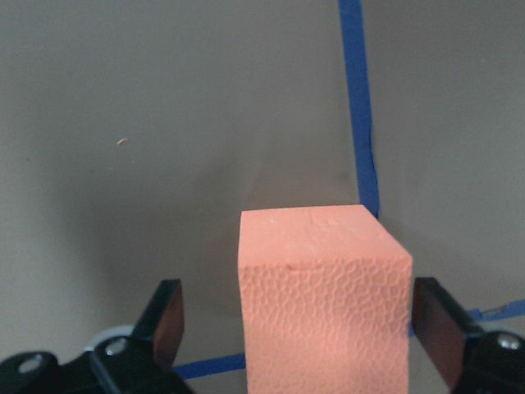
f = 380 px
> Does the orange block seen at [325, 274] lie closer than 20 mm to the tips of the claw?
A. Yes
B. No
B
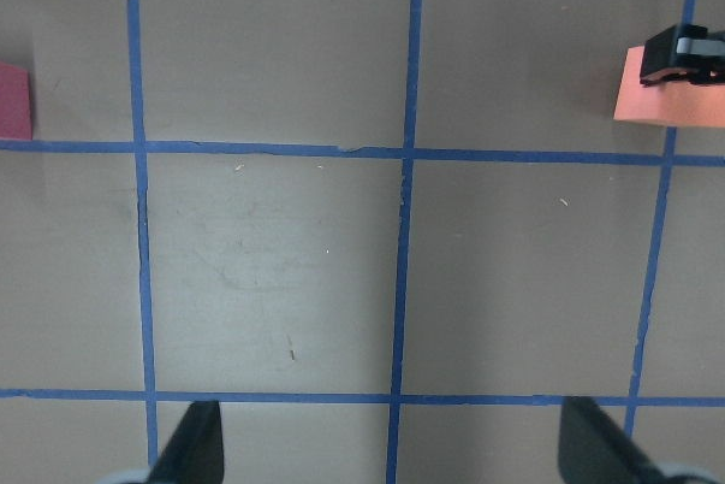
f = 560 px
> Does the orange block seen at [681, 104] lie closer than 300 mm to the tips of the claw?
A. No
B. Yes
A
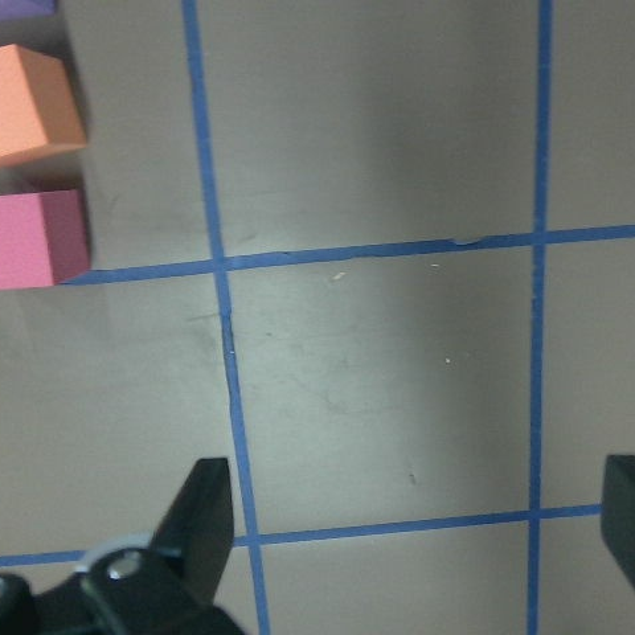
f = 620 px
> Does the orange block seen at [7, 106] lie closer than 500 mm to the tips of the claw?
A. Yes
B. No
A
